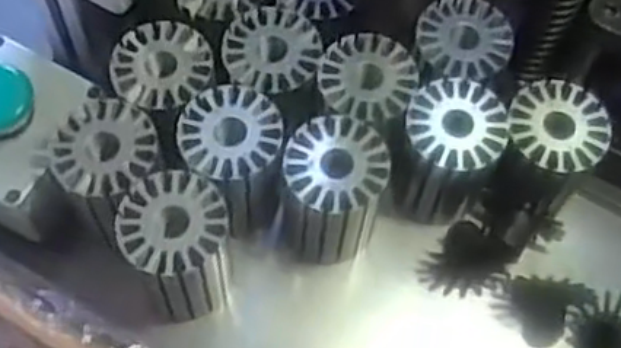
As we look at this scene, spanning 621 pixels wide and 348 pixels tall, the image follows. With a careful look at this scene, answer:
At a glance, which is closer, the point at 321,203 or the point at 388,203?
the point at 321,203

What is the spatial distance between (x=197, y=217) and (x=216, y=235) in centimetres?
1.3

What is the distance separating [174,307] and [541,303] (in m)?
0.199

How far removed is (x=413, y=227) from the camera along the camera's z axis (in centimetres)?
52.1

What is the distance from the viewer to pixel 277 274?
1.696 feet

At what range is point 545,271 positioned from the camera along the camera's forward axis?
1.694 feet

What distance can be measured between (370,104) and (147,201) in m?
0.123

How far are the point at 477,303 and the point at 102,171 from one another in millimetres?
216

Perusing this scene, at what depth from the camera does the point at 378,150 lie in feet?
1.511

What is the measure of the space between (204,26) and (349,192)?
0.123 m

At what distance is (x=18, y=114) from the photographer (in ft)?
1.563

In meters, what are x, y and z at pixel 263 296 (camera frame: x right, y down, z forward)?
(-0.026, 0.067, 0.513)

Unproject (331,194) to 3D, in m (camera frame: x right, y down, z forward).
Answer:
(0.011, 0.010, 0.451)

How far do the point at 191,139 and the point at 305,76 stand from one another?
0.224 ft

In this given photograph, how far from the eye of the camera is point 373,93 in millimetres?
475

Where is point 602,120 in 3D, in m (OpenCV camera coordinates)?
(0.153, -0.028, 0.471)

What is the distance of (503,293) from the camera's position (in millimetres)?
512

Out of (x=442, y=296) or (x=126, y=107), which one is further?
(x=442, y=296)

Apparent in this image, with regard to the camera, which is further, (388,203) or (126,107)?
(388,203)

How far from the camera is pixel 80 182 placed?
45.1 centimetres

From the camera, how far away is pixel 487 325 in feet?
1.673
